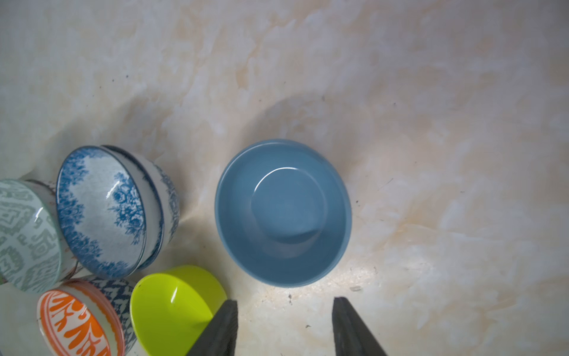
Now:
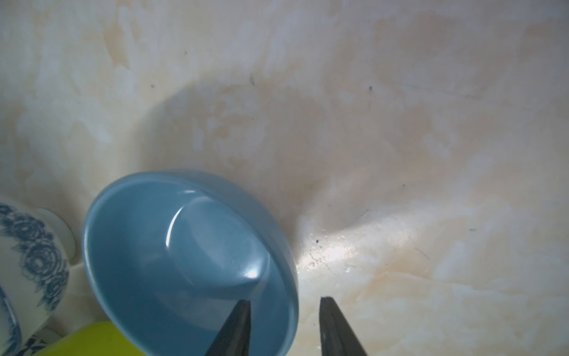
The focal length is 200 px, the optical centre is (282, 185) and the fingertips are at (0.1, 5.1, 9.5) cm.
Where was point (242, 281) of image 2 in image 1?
[302, 231]
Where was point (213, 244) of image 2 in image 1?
[285, 203]
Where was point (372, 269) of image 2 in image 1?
[395, 222]
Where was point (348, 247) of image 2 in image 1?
[378, 206]
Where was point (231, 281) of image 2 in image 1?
[294, 232]
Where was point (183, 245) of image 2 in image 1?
[263, 204]
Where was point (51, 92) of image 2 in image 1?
[192, 102]
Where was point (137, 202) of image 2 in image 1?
[253, 163]
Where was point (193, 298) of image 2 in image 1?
[267, 241]
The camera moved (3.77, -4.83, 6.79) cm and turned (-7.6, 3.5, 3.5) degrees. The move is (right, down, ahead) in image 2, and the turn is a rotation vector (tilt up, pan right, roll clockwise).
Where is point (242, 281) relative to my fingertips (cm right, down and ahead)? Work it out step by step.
Same point in image 1: (302, 231)
Lens distortion: small
Without the rotation = (302, 231) rotated by (7.6, -3.5, -3.5) degrees = (291, 203)
Shift in y = 203 − 281 = -78 px
Pixels from centre = 203 − 185 = 18 px
Depth = (focal length × move down − pixels from centre × move ahead) ÷ shift = (200 × (-4.83) − 18 × 6.79) ÷ (-78) = (-966 − 122.22) ÷ (-78) = -1088.22 ÷ (-78) = 14.0 cm
Right of the camera ≈ -2.8 cm
Down from the camera ≈ 6.2 cm
From the fingertips = (right, down, depth) − fingertips = (-2.8, 6.2, 14.0) − (0.1, 5.1, 9.5) = (-2.9, 1.1, 4.5) cm
Between the fingers? no
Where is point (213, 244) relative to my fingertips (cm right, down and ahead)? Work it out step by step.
Same point in image 1: (285, 203)
Lens distortion: small
Without the rotation = (285, 203) rotated by (7.6, -3.5, -3.5) degrees = (273, 177)
Shift in y = 177 − 244 = -67 px
Pixels from centre = 177 − 185 = -8 px
Depth = (focal length × move down − pixels from centre × move ahead) ÷ shift = (200 × (-4.83) − (-8) × 6.79) ÷ (-67) = (-966 − (-54.32)) ÷ (-67) = -911.68 ÷ (-67) = 13.6 cm
Right of the camera ≈ -4.7 cm
Down from the camera ≈ 3.8 cm
From the fingertips = (right, down, depth) − fingertips = (-4.7, 3.8, 13.6) − (0.1, 5.1, 9.5) = (-4.8, -1.3, 4.1) cm
Between the fingers? no
